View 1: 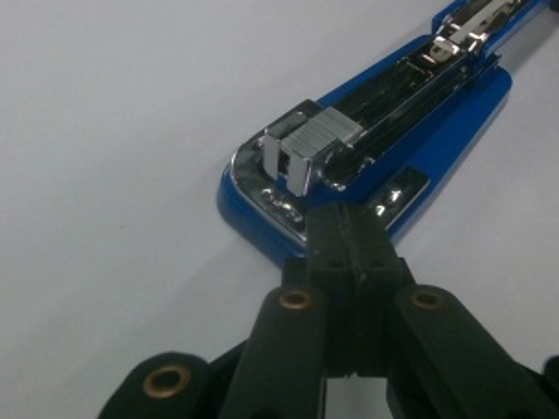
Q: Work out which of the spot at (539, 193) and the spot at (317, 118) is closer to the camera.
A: the spot at (317, 118)
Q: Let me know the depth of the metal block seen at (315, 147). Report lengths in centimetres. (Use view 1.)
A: approximately 10.2 cm
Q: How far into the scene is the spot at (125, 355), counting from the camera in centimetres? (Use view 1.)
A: approximately 10.9 cm
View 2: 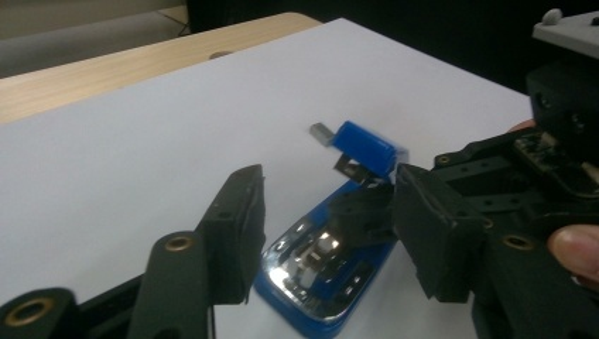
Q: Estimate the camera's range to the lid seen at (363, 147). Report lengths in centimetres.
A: approximately 14.9 cm
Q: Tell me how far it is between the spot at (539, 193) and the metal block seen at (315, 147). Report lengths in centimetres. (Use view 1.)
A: approximately 10.0 cm
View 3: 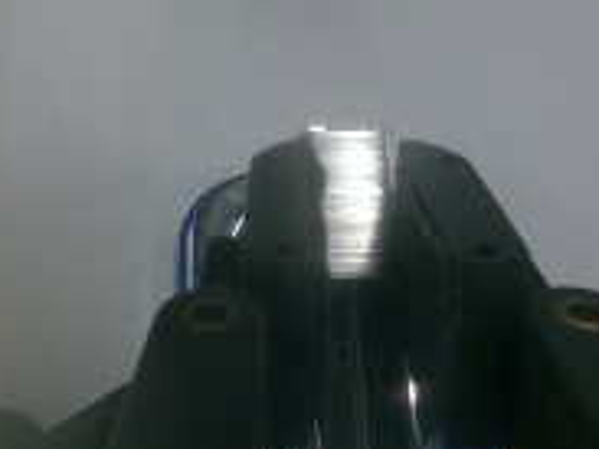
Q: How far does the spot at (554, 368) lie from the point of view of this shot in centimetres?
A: approximately 6.3 cm
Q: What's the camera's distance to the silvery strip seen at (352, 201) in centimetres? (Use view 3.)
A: approximately 9.5 cm
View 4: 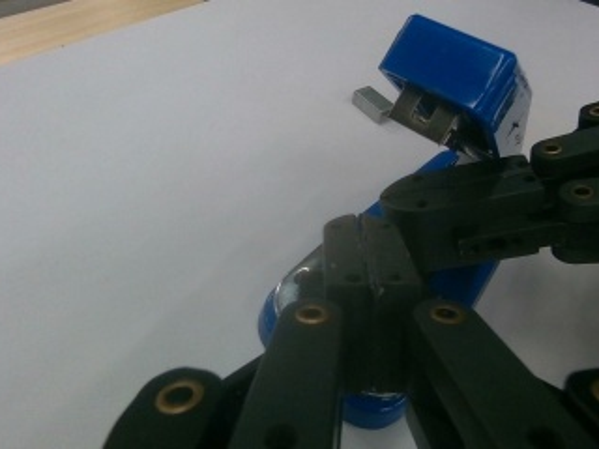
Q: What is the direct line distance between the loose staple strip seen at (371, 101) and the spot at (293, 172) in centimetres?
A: approximately 7.0 cm
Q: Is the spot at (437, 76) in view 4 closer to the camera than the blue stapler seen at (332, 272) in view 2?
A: yes
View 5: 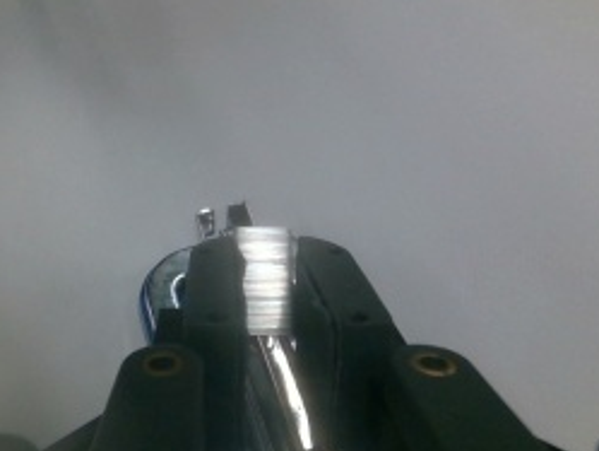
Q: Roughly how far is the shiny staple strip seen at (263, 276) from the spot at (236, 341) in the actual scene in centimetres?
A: approximately 2.3 cm
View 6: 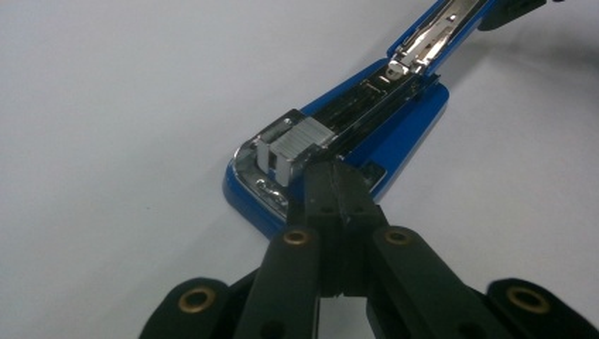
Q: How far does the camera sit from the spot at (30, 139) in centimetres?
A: approximately 14.0 cm
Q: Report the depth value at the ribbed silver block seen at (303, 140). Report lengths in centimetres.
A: approximately 10.1 cm
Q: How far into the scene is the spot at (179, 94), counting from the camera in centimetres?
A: approximately 16.8 cm
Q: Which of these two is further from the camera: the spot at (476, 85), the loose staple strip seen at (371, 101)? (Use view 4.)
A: the loose staple strip seen at (371, 101)
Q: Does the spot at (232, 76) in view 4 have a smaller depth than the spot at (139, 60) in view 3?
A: no
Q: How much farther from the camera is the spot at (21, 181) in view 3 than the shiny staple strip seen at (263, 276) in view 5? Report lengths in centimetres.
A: 5.6 cm
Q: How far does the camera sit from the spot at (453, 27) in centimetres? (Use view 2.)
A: approximately 59.3 cm
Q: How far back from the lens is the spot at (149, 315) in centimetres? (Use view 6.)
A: approximately 10.3 cm
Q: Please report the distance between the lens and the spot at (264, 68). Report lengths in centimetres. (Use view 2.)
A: approximately 35.3 cm
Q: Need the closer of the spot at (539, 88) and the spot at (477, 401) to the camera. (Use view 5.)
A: the spot at (477, 401)
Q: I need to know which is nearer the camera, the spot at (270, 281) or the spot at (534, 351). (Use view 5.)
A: the spot at (270, 281)
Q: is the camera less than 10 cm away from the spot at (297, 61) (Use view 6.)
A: no
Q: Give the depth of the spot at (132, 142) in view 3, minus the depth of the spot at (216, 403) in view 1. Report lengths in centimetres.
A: 9.6 cm
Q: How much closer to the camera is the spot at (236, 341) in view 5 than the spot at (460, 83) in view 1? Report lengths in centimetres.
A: 7.3 cm
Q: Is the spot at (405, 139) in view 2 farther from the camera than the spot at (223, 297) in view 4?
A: yes
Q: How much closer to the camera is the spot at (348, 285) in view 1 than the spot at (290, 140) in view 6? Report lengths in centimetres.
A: 2.8 cm
